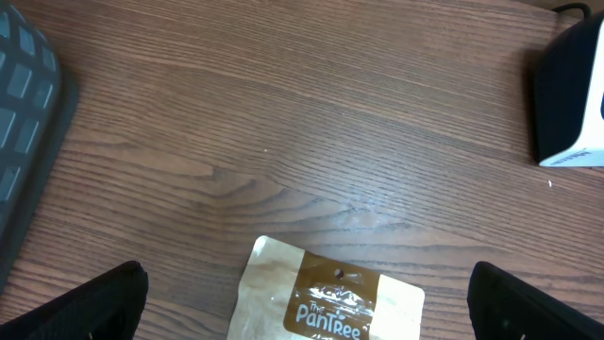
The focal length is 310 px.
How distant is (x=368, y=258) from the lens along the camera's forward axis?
274 millimetres

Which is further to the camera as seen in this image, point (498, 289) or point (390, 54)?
point (390, 54)

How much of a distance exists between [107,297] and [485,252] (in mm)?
300

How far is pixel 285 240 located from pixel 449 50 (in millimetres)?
247

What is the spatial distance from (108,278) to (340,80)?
261 millimetres

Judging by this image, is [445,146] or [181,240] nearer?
[181,240]

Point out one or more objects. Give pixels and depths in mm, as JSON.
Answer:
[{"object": "pouch", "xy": [307, 316], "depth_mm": 242}]

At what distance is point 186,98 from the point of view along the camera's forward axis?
0.29 metres

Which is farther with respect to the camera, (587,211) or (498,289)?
(587,211)

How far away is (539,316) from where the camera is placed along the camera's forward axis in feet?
0.21

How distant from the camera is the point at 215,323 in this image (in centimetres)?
26.1

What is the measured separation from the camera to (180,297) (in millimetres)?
263

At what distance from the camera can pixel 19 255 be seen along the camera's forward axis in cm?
26.1

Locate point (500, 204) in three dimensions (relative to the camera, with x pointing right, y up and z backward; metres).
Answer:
(0.186, -0.032, -0.286)

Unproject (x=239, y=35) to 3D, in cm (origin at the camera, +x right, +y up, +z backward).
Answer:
(-6.2, 13.3, -29.9)

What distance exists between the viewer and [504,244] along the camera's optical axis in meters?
0.28

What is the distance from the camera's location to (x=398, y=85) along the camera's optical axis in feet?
0.98
